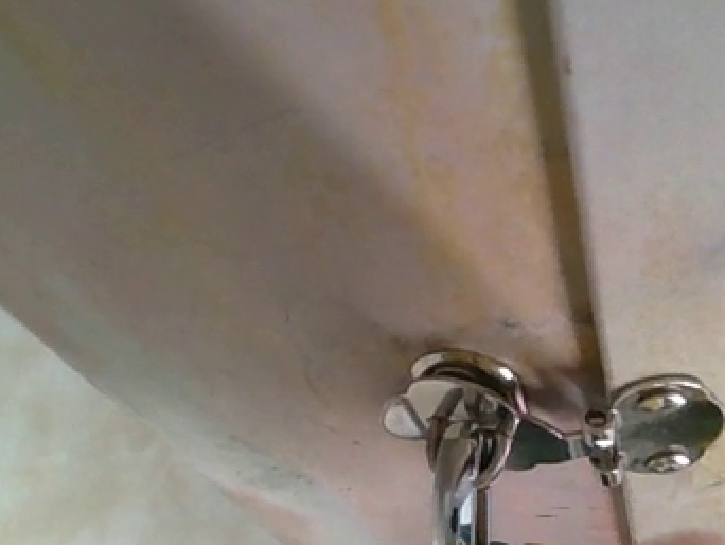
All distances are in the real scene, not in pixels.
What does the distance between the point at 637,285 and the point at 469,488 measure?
0.026 m

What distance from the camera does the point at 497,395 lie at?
0.274ft

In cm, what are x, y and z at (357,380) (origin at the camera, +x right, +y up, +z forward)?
(0.0, -1.3, 10.0)

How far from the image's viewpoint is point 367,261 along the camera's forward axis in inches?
3.15

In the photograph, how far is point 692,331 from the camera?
74mm

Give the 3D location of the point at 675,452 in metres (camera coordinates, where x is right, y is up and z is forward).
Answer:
(0.034, -0.020, 0.087)

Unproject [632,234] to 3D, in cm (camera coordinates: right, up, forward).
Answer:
(2.2, 0.3, 6.7)

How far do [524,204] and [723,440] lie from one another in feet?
0.126

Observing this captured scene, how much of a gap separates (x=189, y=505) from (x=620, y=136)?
0.595 feet

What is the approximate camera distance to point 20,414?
0.546 feet

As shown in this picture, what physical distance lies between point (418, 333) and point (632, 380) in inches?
0.88

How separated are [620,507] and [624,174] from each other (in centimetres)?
6.3

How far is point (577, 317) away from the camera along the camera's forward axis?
0.077 metres

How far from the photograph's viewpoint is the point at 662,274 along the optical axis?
6.9 cm

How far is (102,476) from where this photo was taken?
18.8cm

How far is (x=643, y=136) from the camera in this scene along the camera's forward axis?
5.9cm

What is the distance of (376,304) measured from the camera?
8.5 cm
